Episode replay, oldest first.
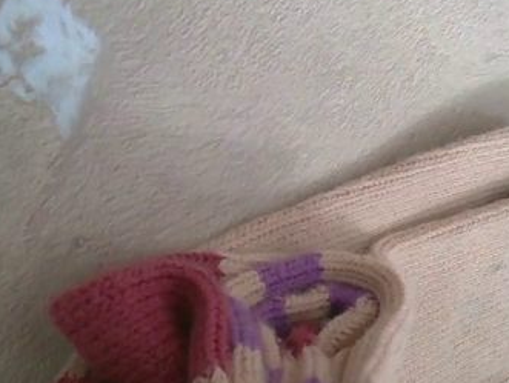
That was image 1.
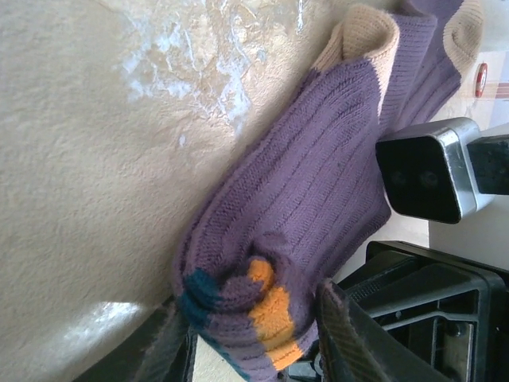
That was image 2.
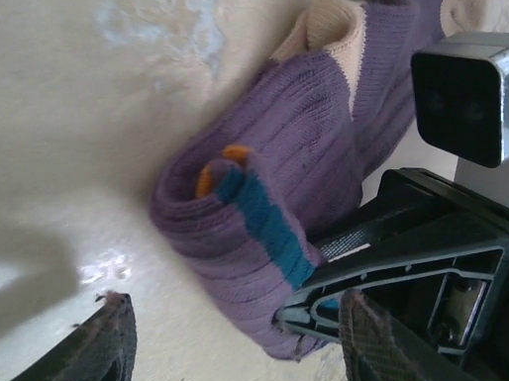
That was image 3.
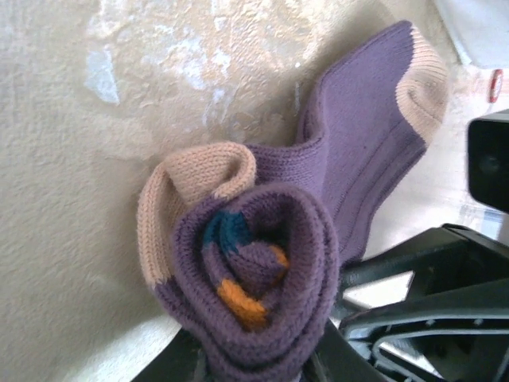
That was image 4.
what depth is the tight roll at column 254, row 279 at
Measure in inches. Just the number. 2.7
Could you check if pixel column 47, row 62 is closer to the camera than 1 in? nope
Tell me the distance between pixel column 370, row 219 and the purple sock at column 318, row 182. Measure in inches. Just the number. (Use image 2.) 2.0
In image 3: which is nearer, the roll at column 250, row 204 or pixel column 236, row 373 roll at column 250, row 204
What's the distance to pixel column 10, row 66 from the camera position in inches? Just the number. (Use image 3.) 2.9
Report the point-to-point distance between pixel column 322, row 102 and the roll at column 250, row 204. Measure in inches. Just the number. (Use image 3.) 2.2
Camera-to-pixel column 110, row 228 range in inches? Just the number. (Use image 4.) 3.1
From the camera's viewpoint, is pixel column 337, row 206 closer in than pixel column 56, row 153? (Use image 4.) nope
